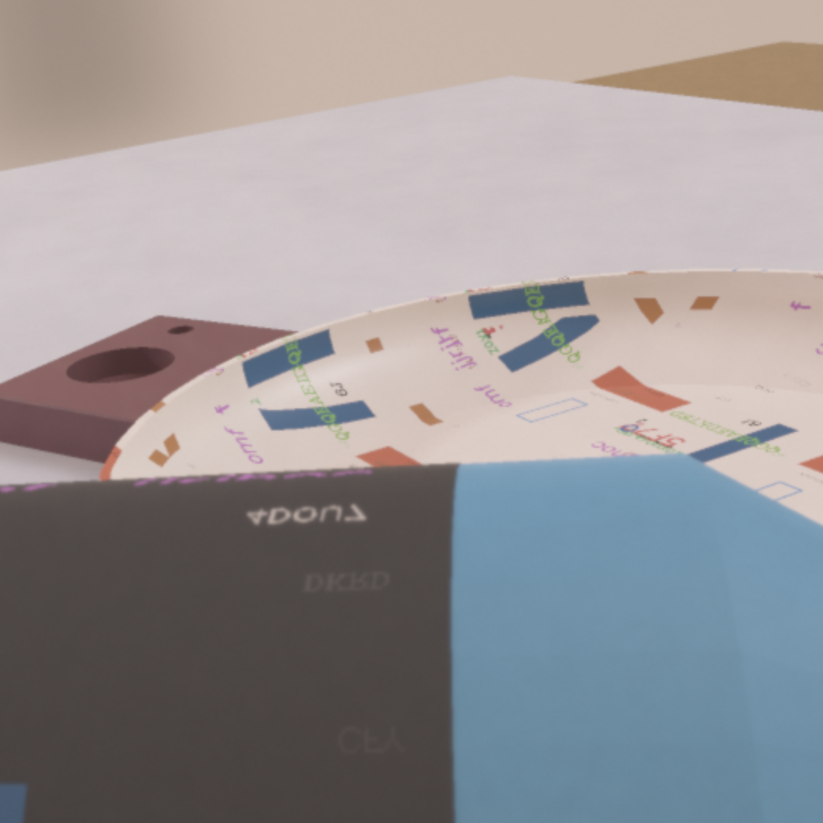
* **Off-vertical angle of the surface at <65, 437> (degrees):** 0
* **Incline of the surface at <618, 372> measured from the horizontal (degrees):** 21
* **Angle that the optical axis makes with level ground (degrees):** 20
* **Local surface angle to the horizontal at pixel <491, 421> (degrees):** 0
